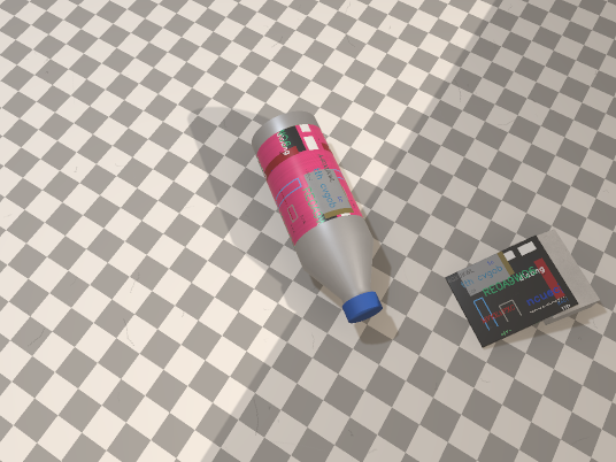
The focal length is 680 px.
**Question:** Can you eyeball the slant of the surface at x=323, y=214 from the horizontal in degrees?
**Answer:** 10

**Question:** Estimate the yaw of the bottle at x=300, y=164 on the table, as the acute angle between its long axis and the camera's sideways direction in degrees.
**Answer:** 68

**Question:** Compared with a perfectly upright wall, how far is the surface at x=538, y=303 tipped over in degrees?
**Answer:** 72

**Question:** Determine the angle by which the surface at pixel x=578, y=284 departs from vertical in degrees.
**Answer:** 90

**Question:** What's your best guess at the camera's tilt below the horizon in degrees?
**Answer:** 65

